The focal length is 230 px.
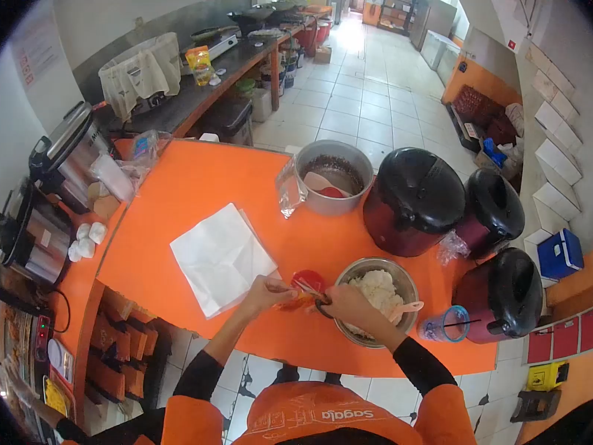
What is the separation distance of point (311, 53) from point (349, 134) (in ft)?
6.17

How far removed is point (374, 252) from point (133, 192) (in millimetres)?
900

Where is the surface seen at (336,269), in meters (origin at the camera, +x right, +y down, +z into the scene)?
(0.127, 0.149, 0.705)

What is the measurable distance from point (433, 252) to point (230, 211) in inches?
27.15

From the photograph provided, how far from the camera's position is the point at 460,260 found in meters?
0.67

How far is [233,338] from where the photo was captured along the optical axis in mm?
379

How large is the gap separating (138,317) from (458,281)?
4.989 ft

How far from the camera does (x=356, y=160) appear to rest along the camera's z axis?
0.72m

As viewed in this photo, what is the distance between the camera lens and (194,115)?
102.4 cm

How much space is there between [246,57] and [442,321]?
205.9cm

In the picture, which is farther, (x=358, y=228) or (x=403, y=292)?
(x=358, y=228)

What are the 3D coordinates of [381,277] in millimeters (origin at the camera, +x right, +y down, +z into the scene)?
(230, 148, 571)

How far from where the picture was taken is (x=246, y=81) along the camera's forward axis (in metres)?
1.99

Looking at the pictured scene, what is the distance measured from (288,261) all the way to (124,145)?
1.01 meters

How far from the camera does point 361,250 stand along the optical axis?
71.2 cm

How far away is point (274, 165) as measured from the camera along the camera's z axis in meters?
0.79

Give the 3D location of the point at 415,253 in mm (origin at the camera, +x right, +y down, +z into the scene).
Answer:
(382, 100, 658)

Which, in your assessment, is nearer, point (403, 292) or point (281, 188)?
point (403, 292)

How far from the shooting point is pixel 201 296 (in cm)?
57.8

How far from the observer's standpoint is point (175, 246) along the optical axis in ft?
2.12
